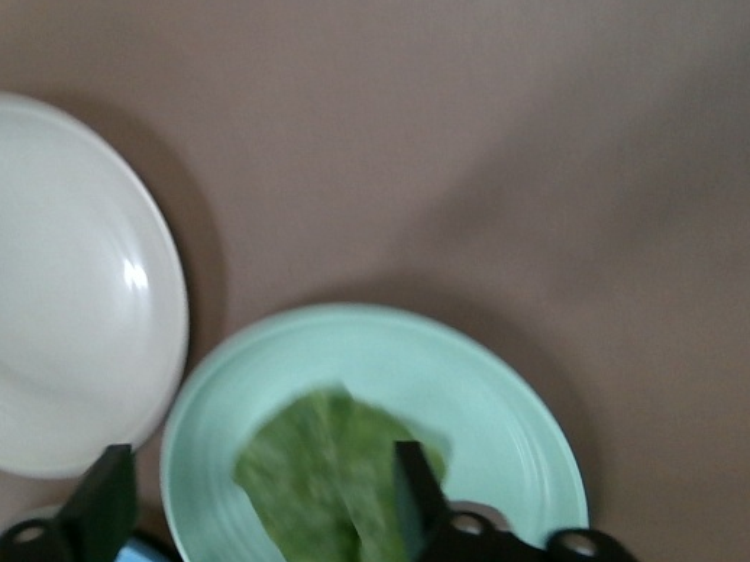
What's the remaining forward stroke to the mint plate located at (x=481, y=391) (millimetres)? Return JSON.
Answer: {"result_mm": 79}
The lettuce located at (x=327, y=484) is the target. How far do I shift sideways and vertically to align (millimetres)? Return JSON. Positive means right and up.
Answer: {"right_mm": 23, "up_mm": -52}
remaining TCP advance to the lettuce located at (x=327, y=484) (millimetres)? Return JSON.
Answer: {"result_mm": 79}
